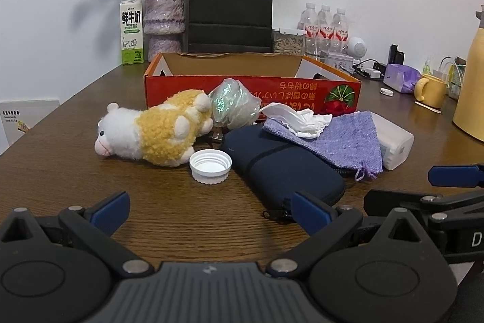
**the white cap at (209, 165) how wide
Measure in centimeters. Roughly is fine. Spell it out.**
four centimetres

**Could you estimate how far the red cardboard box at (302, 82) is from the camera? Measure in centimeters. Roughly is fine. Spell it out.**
thirty-four centimetres

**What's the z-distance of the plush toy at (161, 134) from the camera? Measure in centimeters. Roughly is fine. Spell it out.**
twenty-three centimetres

